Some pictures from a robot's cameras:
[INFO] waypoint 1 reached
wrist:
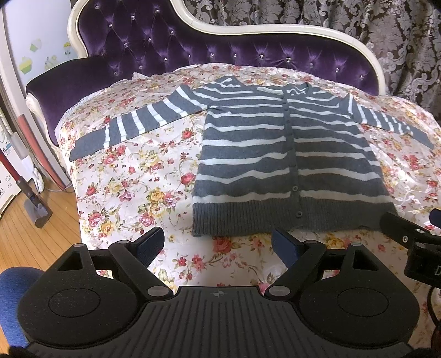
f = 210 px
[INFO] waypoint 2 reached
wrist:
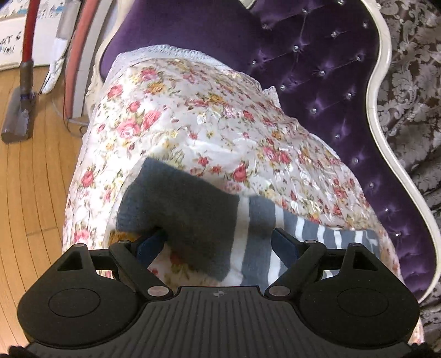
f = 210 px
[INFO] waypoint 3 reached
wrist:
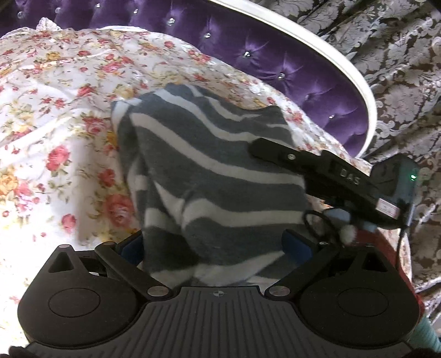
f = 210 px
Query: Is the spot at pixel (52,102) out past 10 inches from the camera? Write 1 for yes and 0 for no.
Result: 0
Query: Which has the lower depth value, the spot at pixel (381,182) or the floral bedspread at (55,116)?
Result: The floral bedspread at (55,116)
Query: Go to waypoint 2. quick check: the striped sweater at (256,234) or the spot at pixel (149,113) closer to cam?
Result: The striped sweater at (256,234)
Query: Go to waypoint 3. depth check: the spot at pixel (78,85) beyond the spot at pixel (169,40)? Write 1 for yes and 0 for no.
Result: 0
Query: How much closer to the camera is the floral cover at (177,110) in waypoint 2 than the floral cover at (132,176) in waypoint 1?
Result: 4 inches
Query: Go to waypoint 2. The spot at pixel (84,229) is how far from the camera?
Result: Approx. 6 inches
